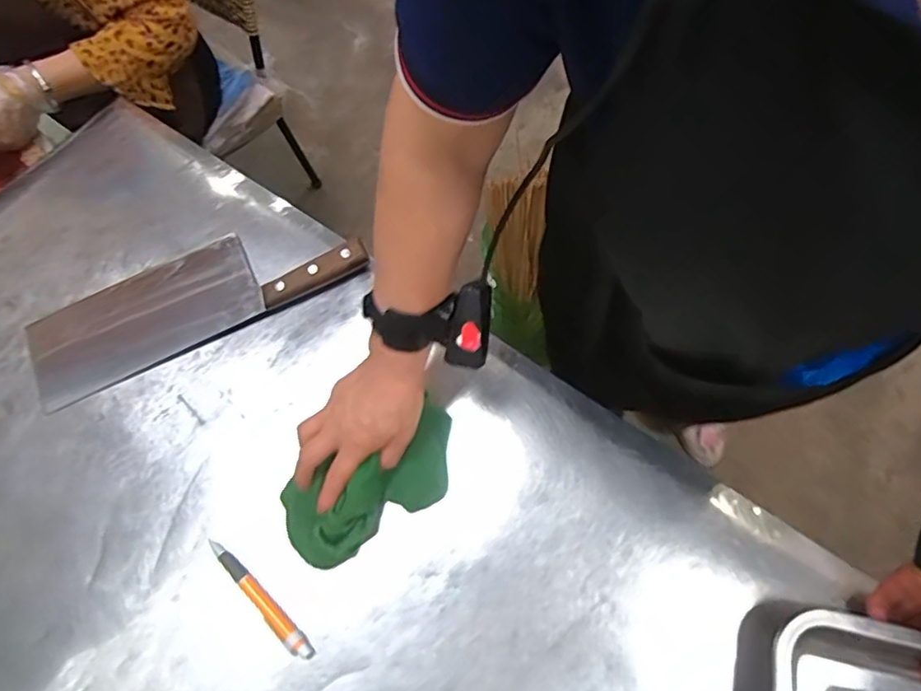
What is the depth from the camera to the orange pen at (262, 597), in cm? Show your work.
Edge pixels: (209, 541), (310, 658)
Real size across the line of sight ≈ 13.2 cm
Apparent size = √((310 - 209)² + (658 - 541)²) = 155 px
Focal length ≈ 580 px
Distance from the camera = focal length × real size / apparent size = 580 × 13.2 / 155 = 49.4 cm
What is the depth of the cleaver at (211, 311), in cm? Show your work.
Edge pixels: (38, 386), (358, 241)
Real size across the line of sight ≈ 37.2 cm
Apparent size = √((358 - 38)² + (386 - 241)²) = 351 px
Distance from the camera = focal length × real size / apparent size = 580 × 37.2 / 351 = 61.5 cm
